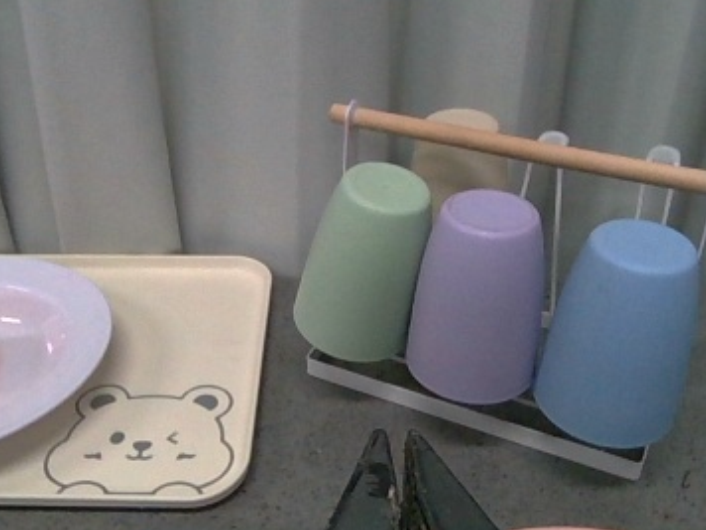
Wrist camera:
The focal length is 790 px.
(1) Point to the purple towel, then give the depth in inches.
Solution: No purple towel in this image
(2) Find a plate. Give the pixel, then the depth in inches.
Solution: (42, 334), 23 inches
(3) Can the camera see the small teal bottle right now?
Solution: No
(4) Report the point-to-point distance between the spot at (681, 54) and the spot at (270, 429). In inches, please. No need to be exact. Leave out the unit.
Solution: 16
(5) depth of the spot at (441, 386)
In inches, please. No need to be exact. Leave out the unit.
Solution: 18
